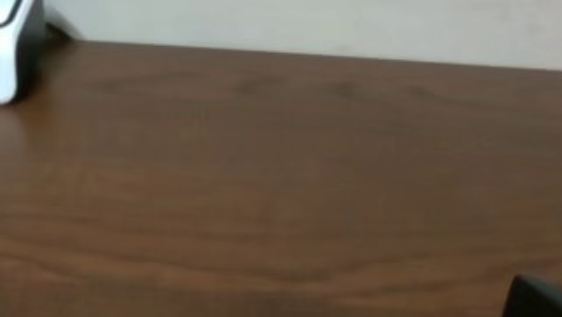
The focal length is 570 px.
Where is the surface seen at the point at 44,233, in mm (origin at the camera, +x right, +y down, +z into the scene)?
(-145, 46, 336)

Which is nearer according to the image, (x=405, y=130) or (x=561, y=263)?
(x=561, y=263)

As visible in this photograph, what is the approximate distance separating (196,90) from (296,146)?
0.394 ft

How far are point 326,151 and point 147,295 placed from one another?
0.19 m

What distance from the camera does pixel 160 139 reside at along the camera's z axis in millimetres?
438

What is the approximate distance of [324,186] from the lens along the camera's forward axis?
40.8cm

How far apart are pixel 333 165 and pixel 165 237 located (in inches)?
5.75

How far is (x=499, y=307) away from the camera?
33.3cm

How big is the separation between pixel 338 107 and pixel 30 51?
27.8 cm

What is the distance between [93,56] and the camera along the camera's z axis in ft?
1.80

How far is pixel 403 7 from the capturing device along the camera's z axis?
0.57 m

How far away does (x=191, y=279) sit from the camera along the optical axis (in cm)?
32.2

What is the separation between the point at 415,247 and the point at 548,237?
0.09 meters

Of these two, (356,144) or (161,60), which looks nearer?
(356,144)

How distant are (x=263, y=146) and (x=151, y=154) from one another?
0.285 ft

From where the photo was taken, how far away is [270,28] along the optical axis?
0.58 metres

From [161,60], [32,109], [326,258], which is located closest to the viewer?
[326,258]

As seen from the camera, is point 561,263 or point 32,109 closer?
point 561,263

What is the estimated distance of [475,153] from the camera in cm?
46.9

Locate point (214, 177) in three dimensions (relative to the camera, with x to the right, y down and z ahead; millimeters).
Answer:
(-48, 13, 404)

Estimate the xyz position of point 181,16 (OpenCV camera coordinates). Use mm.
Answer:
(-103, -146, 569)

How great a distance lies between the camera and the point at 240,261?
33.7cm

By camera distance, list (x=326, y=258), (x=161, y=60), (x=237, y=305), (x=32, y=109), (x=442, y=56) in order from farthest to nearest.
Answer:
(x=442, y=56), (x=161, y=60), (x=32, y=109), (x=326, y=258), (x=237, y=305)
